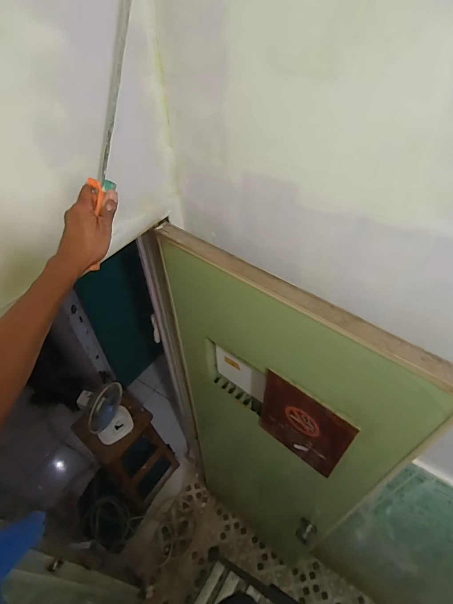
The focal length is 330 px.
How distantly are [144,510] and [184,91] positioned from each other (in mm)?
2335

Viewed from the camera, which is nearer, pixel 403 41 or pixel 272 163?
pixel 403 41

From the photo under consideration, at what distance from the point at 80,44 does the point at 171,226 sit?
0.34m

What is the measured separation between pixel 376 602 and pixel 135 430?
1668 millimetres

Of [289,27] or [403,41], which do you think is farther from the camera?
[289,27]

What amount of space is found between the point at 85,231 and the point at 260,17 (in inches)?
14.70

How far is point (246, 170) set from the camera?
591 millimetres

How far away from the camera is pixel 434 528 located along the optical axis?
0.96 meters

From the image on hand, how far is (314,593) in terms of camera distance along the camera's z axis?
6.056 ft

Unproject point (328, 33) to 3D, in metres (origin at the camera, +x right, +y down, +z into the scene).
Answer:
(0.130, -0.341, 0.417)

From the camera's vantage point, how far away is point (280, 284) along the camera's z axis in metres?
0.58

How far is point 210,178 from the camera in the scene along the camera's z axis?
0.64 metres

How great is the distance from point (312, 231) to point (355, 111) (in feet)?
0.65

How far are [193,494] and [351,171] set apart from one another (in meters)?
2.25

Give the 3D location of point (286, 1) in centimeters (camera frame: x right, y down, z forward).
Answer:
(7.7, -38.6, 42.1)

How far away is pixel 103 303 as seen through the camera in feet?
8.19

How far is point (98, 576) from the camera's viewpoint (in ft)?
3.86

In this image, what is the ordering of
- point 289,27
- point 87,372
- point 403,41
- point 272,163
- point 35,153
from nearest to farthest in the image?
point 403,41 < point 289,27 < point 35,153 < point 272,163 < point 87,372

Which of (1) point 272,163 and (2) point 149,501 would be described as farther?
(2) point 149,501

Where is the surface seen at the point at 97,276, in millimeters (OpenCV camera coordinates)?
(-928, -184, 2357)

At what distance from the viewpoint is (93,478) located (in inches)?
90.70

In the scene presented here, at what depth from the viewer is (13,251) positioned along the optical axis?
1.633ft

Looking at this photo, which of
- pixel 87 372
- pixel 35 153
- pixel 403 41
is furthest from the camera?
pixel 87 372
